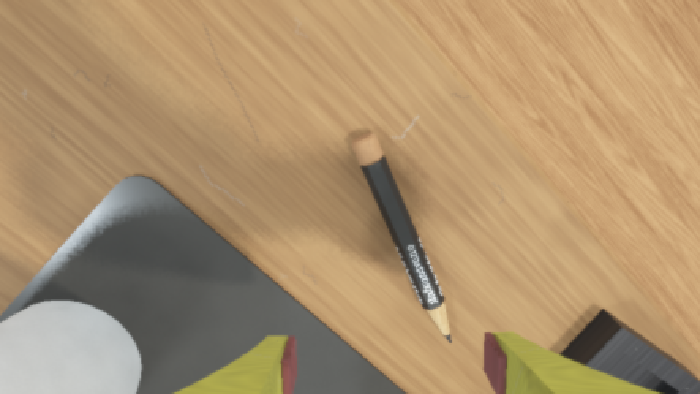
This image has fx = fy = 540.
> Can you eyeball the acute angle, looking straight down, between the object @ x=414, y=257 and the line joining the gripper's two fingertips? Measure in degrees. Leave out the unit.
68
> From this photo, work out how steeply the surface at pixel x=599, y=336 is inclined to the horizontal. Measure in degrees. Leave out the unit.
89
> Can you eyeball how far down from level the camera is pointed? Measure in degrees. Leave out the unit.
73
